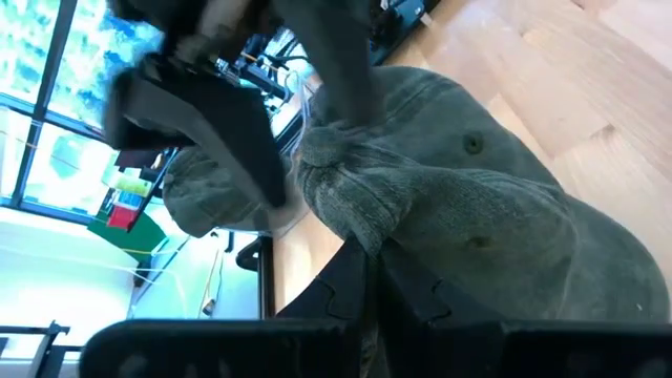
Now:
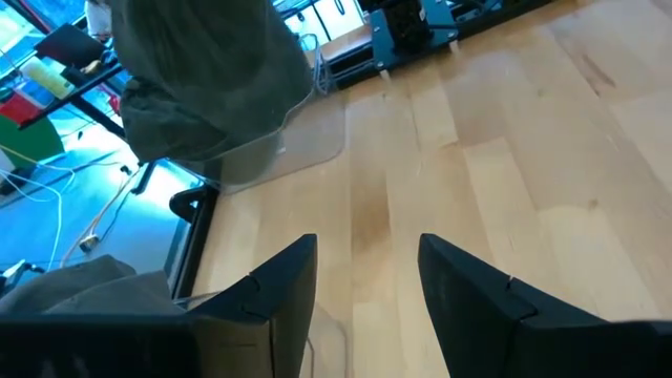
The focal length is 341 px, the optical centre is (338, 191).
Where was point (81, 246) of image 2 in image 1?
[203, 311]
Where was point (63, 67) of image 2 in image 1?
[139, 170]
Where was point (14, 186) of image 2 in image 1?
[142, 278]
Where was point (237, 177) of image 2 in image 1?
[281, 221]
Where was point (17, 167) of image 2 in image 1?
[139, 261]
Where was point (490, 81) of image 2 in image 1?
[470, 39]
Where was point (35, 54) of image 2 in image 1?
[118, 169]
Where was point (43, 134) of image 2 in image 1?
[146, 228]
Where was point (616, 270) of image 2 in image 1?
[654, 195]
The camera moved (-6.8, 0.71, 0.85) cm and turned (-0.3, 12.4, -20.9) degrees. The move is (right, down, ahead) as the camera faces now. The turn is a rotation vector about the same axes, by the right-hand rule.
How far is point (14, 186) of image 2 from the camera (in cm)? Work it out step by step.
In image 1: (142, 278)
Lens distortion: small
Without the rotation = (142, 278) rotated by (0.3, -12.4, 20.9) degrees = (7, 188)
Disparity in x = 7 - 14 = -7 px, too small to triangulate
Depth by eye ≈ 380.5 cm
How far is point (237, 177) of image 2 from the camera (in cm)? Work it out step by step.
In image 1: (281, 221)
Lens distortion: small
Without the rotation = (281, 221) rotated by (0.3, -12.4, 20.9) degrees = (195, 183)
Disparity in x = 195 - 237 = -42 px
Pixels from centre = 195 - 338 = -143 px
Depth = (focal length × move right - pixels from centre × move ahead) / disparity = (341 × (-6.8) - (-143) × 0.85) / (-42) = (-2318.8 - (-121.55)) / (-42) = -2197.25 / (-42) = 52.3 cm
